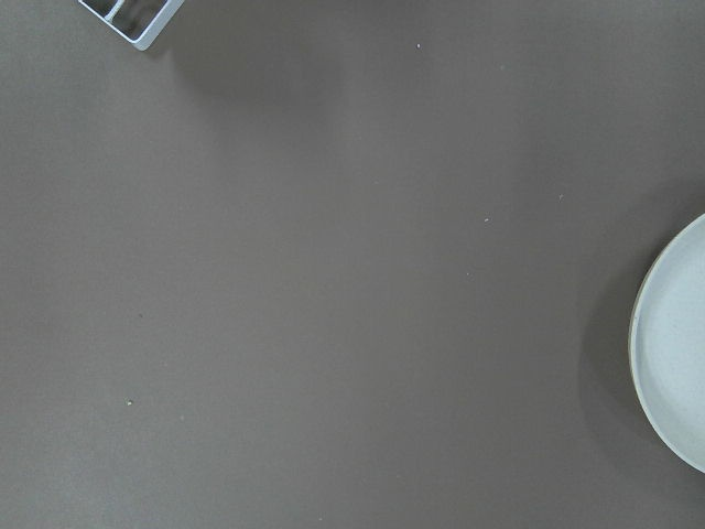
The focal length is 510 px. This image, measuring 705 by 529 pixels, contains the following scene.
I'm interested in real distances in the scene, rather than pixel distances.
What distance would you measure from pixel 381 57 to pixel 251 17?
9.2 cm

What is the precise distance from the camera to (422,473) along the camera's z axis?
1.198ft

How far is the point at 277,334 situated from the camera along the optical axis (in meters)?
0.358

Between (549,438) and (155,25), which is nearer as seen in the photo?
(155,25)

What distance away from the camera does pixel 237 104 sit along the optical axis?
350mm

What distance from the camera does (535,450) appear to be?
1.202 ft

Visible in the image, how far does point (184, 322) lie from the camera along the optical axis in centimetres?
35.6

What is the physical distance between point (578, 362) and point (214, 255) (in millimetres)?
268

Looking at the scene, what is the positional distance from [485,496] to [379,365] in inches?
4.80

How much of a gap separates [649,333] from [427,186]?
0.615 ft

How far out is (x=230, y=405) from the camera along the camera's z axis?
1.179 feet

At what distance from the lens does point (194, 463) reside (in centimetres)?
36.1

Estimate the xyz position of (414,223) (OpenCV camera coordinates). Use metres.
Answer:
(0.043, -0.031, 0.357)

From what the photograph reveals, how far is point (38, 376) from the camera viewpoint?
1.165 feet

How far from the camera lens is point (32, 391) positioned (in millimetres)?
355

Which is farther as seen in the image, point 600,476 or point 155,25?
point 600,476

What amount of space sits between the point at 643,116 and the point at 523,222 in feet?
0.367

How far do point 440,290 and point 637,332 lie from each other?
0.142 metres

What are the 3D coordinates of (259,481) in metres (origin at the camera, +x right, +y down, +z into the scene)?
(-0.066, 0.151, 0.362)

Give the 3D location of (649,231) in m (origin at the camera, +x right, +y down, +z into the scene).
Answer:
(0.209, -0.025, 0.362)
